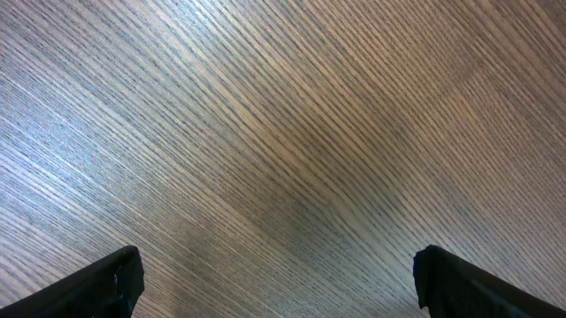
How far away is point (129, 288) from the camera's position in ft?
0.286

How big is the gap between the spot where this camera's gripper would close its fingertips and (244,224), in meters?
0.049

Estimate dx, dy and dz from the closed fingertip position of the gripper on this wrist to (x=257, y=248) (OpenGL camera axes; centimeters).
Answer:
(-1.2, -1.1, -4.8)

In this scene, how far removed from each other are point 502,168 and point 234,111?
134 millimetres

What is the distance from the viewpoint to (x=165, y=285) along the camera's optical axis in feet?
0.475

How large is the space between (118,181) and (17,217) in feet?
0.170

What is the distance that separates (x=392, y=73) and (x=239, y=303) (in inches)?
5.36

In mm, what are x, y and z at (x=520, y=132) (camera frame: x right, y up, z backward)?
(114, 13, -138)

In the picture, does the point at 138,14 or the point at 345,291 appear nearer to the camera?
the point at 138,14

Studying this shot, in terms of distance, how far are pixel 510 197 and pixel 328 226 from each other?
94 millimetres

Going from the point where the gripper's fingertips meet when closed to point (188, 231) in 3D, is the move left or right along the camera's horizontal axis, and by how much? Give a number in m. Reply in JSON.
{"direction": "left", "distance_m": 0.046}

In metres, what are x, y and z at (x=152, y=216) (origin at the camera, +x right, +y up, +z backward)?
(-0.063, -0.027, -0.137)

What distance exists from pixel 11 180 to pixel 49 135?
29mm

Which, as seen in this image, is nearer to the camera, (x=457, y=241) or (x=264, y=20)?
(x=264, y=20)

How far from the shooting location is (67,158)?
12.9 cm

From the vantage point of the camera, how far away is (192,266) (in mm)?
143

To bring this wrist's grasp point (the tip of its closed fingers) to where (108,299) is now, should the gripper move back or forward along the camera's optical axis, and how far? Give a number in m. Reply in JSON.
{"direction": "back", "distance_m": 0.017}

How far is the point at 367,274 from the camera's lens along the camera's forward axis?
0.149m

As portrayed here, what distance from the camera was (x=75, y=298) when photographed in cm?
6.5

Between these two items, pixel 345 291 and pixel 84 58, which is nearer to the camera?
pixel 84 58

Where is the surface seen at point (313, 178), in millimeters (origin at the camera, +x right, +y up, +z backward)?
(14, -9, -137)

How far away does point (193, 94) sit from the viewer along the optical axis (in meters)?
0.126

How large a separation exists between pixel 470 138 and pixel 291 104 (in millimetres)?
88

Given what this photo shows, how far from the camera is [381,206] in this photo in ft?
0.465

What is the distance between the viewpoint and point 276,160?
134 millimetres
